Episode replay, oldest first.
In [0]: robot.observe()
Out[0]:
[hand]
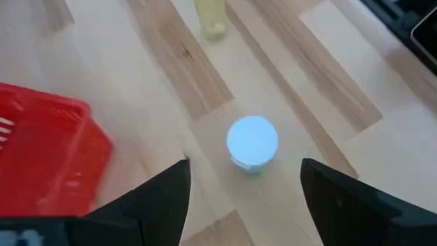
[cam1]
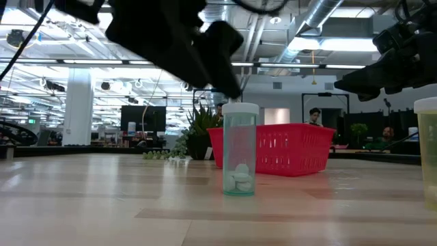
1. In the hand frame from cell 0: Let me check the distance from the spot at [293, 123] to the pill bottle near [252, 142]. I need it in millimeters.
Measured point to point, the spot at [293, 123] and the pill bottle near [252, 142] are 76 mm apart.
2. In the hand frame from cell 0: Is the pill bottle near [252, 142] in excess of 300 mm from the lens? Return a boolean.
False
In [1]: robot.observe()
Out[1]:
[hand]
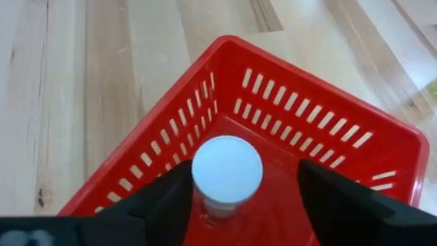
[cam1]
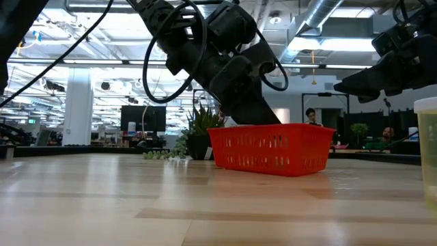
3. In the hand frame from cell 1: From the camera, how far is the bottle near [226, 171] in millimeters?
The camera is separated from the bottle near [226, 171] by 102 mm.
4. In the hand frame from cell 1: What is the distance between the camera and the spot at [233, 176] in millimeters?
The z-distance from the camera to the spot at [233, 176] is 101 mm.
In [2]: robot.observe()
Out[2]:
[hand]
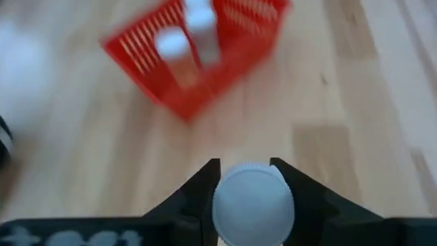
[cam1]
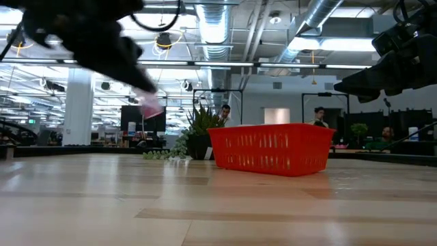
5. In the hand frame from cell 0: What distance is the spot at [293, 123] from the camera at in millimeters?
Looking through the camera, the spot at [293, 123] is about 189 mm away.
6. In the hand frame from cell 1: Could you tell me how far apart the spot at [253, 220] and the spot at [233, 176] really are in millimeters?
The estimated distance from the spot at [233, 176] to the spot at [253, 220] is 55 mm.
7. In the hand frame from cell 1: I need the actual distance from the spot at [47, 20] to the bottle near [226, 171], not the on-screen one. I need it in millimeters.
The distance from the spot at [47, 20] to the bottle near [226, 171] is 210 mm.
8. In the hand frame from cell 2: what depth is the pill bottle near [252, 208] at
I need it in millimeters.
The distance from the camera to the pill bottle near [252, 208] is 81 mm.
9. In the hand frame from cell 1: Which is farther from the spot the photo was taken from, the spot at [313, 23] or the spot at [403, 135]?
Seen from the camera, of the spot at [313, 23] and the spot at [403, 135] the further one is the spot at [313, 23].
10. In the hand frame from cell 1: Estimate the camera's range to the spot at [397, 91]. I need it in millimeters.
The spot at [397, 91] lies at roughly 193 mm from the camera.
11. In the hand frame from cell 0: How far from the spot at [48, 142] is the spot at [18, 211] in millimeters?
Going straight from the spot at [18, 211] to the spot at [48, 142] covers 55 mm.
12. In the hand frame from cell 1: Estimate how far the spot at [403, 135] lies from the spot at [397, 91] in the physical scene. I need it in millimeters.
The straight-line distance between the spot at [397, 91] and the spot at [403, 135] is 106 mm.
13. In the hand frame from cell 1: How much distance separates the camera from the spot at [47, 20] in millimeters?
The camera sees the spot at [47, 20] at a depth of 210 mm.
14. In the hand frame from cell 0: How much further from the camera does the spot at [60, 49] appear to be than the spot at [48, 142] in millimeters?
The depth gap between the spot at [48, 142] and the farther spot at [60, 49] is 31 mm.
